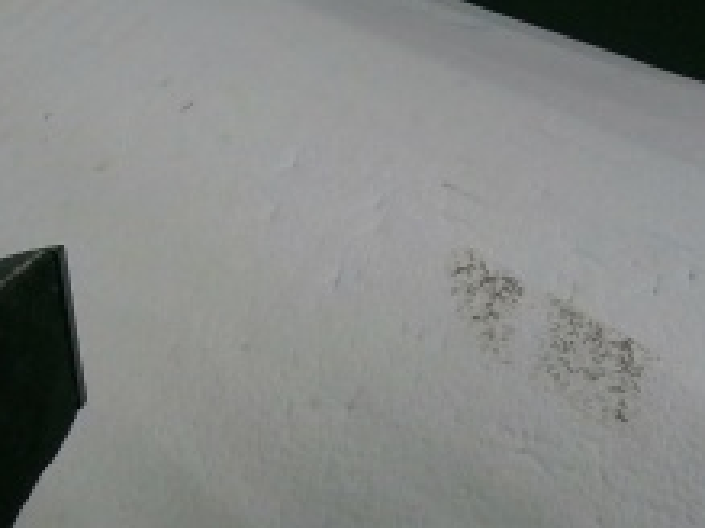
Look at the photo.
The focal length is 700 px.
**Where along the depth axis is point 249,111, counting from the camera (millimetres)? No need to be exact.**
212 millimetres

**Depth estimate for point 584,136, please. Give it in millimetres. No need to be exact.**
202 millimetres

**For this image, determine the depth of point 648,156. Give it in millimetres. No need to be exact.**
197 millimetres

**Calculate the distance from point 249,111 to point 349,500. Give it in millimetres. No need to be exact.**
121 millimetres

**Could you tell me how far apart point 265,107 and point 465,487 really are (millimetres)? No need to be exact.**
126 millimetres

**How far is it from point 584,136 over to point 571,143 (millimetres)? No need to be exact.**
5 millimetres

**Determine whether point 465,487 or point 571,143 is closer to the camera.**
point 465,487

